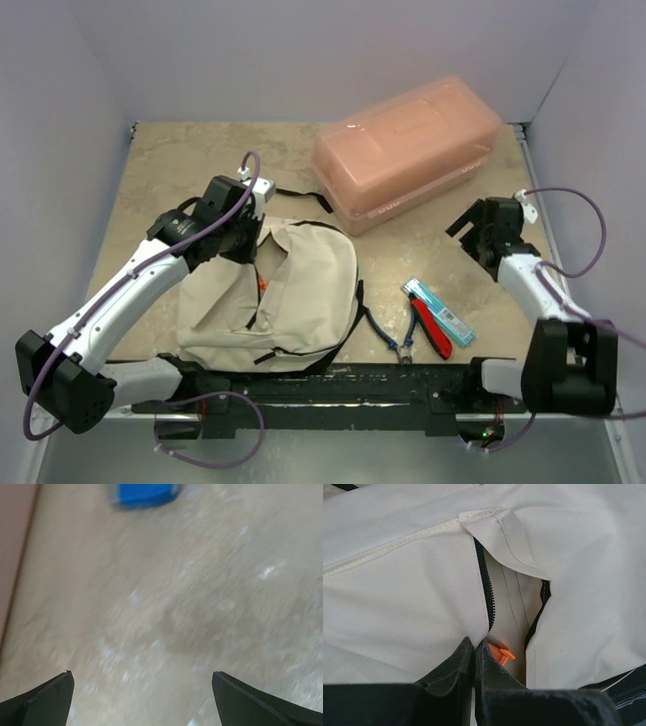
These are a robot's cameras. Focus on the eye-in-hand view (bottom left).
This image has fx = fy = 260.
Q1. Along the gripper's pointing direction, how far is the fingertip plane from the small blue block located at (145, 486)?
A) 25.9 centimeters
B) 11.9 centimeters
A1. B

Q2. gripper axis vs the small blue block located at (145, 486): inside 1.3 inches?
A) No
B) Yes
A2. A

